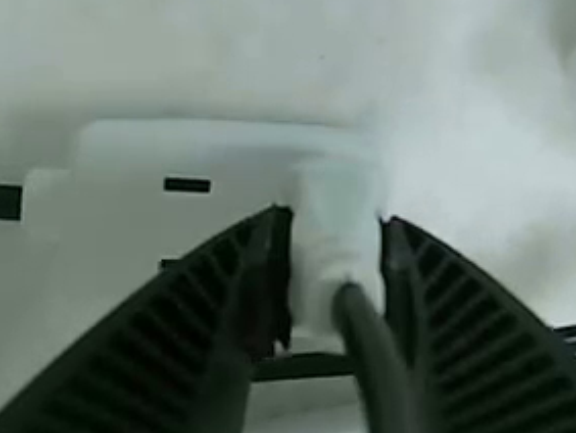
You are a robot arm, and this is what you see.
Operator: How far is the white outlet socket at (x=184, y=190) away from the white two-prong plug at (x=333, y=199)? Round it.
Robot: 3 cm.
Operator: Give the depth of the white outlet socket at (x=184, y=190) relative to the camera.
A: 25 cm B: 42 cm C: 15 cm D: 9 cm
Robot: C
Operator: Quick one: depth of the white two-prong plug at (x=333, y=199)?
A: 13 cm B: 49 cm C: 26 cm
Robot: A
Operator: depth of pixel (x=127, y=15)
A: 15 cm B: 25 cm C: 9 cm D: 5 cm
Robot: A
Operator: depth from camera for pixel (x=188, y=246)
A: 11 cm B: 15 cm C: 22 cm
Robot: B
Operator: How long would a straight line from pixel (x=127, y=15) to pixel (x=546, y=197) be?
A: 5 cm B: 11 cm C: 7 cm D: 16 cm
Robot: C
